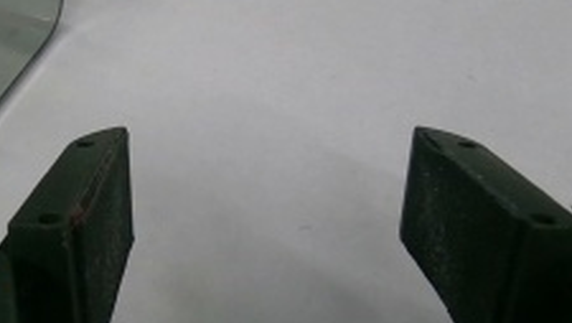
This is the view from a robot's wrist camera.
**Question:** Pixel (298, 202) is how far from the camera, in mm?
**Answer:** It's 134mm away.

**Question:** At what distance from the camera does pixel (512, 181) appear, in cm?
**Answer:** That's 7.9cm.

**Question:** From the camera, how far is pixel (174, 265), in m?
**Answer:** I'd estimate 0.123m.

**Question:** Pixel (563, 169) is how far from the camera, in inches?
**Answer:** The depth is 5.7in.

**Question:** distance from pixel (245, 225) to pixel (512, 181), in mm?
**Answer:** 66mm

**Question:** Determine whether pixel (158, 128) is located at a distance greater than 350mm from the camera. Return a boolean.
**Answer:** false

